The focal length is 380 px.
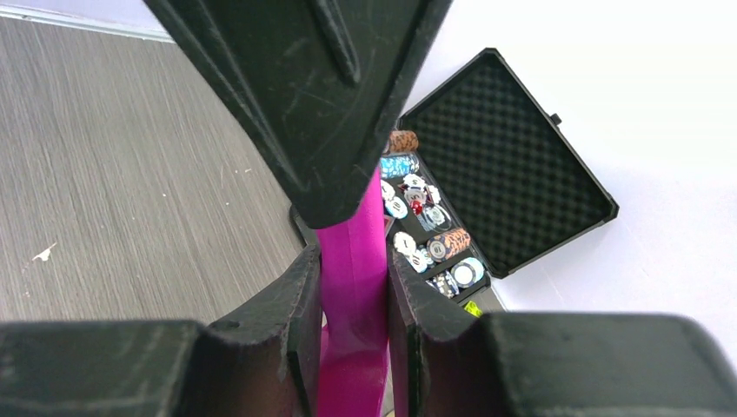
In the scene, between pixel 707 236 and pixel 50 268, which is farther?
pixel 707 236

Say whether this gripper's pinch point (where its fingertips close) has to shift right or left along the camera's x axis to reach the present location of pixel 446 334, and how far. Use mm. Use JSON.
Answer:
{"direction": "right", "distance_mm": 18}

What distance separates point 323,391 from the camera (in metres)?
0.13

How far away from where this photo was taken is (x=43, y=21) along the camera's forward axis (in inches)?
18.57

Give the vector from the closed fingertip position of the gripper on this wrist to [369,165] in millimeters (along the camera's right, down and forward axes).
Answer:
(4, -29, -59)

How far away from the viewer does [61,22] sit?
486 mm

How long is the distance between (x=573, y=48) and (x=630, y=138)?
0.16 meters

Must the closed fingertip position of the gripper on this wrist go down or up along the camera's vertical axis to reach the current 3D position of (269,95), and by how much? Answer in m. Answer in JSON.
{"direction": "up", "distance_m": 0.041}

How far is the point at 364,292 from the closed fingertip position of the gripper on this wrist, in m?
0.03

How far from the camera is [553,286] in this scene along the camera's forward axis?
64.0cm

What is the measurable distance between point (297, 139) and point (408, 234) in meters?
0.49

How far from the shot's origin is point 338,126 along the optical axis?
8.3 centimetres

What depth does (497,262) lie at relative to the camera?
628 mm

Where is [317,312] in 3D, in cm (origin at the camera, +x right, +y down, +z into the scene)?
(-1.5, 3.1, 11.9)

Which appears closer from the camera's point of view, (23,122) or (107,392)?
(107,392)

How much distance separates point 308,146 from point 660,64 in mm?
611

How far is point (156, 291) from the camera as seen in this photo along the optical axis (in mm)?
382

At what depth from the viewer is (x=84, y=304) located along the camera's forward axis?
1.124 feet

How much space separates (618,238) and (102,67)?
76.3 centimetres

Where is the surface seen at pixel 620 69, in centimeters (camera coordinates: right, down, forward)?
(36.5, -20.5, 52.9)

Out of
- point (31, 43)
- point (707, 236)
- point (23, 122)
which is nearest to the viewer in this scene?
point (23, 122)

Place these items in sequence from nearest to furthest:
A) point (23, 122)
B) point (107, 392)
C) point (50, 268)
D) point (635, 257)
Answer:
point (107, 392) → point (50, 268) → point (23, 122) → point (635, 257)

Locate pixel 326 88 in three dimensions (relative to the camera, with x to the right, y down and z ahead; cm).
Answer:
(-0.8, -2.6, 7.8)

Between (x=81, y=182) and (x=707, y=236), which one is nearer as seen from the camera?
(x=81, y=182)

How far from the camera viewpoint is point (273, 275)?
1.520 ft

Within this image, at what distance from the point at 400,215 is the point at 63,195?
0.41 meters

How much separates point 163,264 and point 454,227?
43.1 cm
